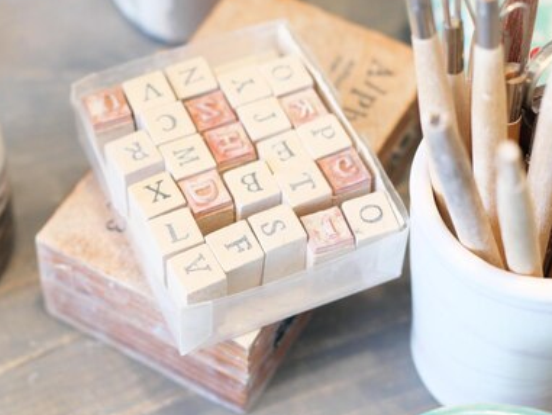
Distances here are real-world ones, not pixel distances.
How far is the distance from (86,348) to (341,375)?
98 millimetres

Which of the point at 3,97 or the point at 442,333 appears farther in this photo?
the point at 3,97

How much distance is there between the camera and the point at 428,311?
0.38m

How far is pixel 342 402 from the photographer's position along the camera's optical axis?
1.33ft

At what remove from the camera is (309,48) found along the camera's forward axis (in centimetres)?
44

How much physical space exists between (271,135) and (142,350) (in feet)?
0.31

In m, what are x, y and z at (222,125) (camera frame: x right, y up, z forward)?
(-0.02, 0.03, 0.40)

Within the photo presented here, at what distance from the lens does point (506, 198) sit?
0.29 m

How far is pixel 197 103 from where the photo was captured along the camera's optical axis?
0.40 meters

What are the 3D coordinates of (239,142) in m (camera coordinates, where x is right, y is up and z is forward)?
(-0.01, 0.02, 0.39)

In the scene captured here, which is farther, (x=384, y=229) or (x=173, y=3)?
(x=173, y=3)

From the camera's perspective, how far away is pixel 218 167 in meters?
0.38

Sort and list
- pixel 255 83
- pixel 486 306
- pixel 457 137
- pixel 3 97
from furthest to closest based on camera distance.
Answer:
pixel 3 97
pixel 255 83
pixel 486 306
pixel 457 137

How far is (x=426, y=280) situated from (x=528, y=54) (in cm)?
8

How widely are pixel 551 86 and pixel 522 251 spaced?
50 mm

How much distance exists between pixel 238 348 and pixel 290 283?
0.03 m

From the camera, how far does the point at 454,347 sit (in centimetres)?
38

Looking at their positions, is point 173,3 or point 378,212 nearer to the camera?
point 378,212

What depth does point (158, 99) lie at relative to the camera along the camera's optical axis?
400 millimetres

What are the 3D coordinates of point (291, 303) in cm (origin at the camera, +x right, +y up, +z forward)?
(1, -3, 38)

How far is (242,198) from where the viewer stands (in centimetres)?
37

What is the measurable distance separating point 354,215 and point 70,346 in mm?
124

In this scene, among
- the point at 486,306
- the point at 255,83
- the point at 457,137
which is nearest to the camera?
the point at 457,137
